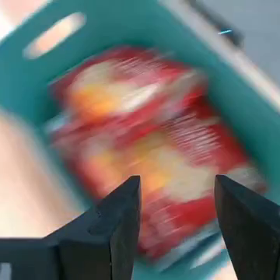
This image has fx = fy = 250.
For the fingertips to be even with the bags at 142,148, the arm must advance 13 cm.
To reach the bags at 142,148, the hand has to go left.
